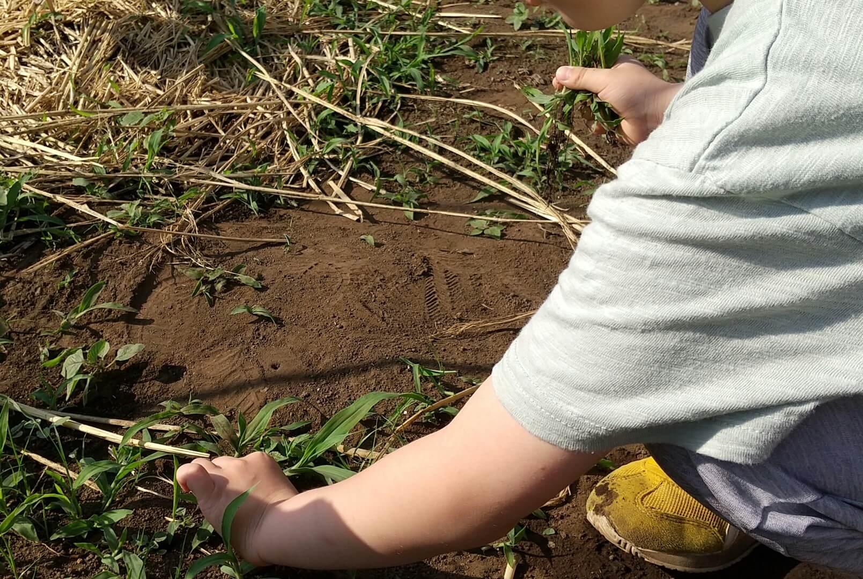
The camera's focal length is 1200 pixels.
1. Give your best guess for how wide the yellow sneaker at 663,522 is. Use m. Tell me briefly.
0.059 m wide.
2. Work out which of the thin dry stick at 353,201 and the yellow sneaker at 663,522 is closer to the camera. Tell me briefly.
The yellow sneaker, by the look of it.
